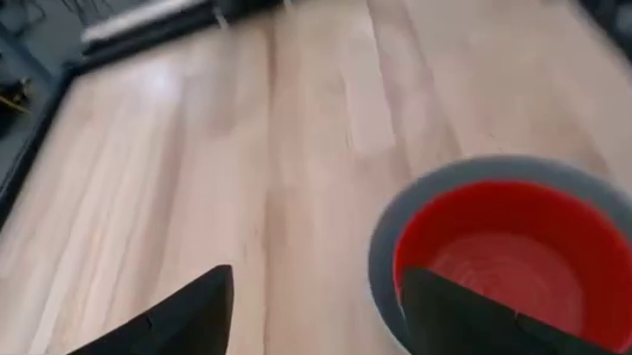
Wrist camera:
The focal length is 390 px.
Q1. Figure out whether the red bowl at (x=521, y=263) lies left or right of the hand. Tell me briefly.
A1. The red bowl at (x=521, y=263)? right.

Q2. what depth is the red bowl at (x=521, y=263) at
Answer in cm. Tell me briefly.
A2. It's about 23.6 cm away.

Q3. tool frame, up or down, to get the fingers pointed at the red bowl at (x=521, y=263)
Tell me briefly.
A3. Go down.

